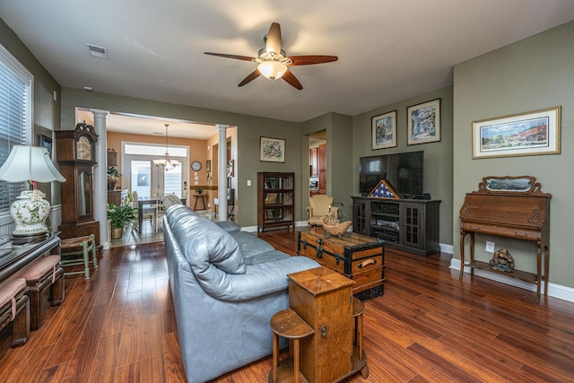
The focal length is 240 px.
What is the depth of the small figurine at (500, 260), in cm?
264.0
